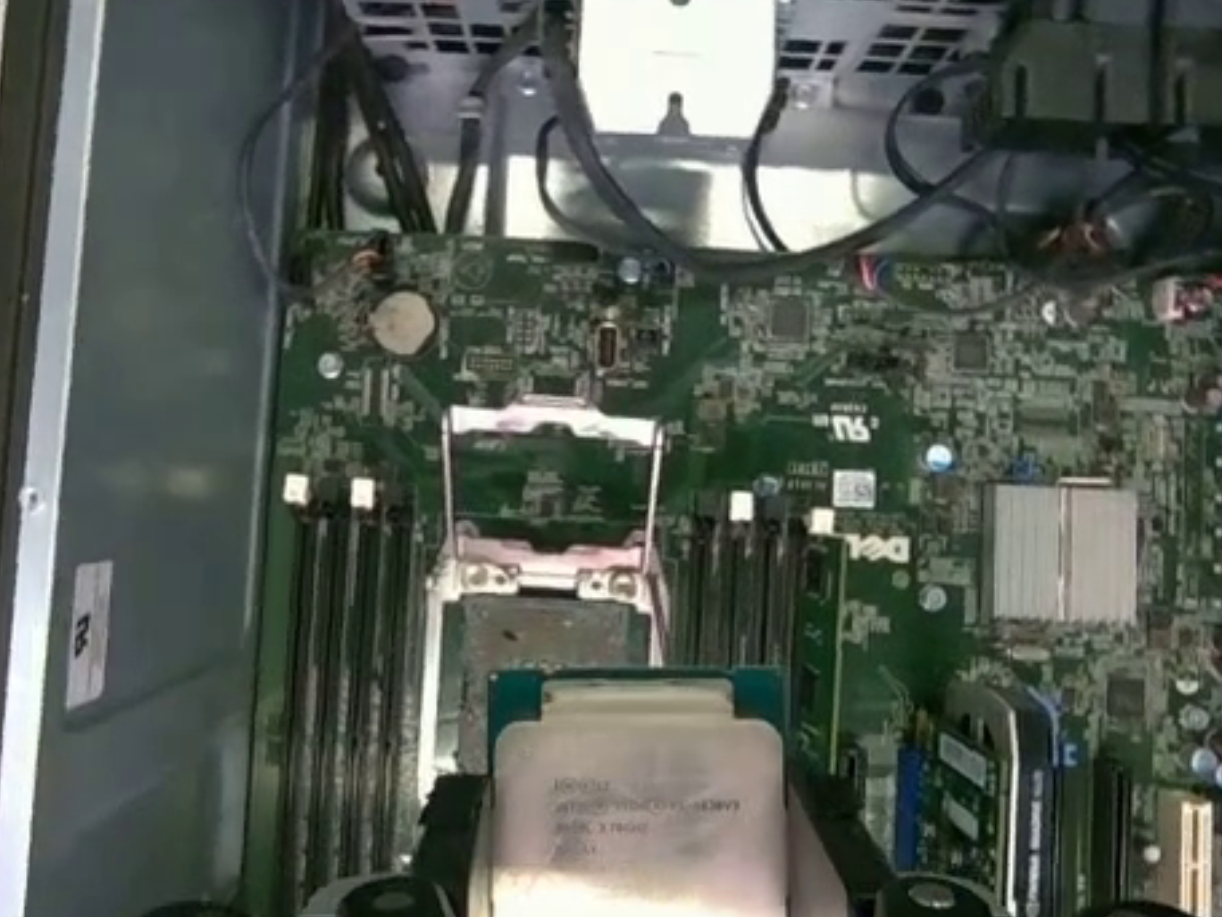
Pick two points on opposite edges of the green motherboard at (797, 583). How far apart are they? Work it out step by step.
Physical span ~ 30.0 cm
Endpoints: (266, 572), (1220, 593)
Span in pixels = sqrt((1220 - 266)**2 + (593 - 572)**2) = 954 px
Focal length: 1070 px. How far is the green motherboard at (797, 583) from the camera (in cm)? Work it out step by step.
Distance = focal length * physical span / span in pixels = 1070 * 30.0 / 954 = 33.6 cm
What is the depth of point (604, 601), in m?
0.331
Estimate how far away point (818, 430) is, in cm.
33.7
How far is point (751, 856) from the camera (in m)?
0.151
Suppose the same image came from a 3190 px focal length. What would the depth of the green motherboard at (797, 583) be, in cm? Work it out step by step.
Distance = focal length * physical span / span in pixels = 3190 * 30.0 / 954 = 100.3 cm
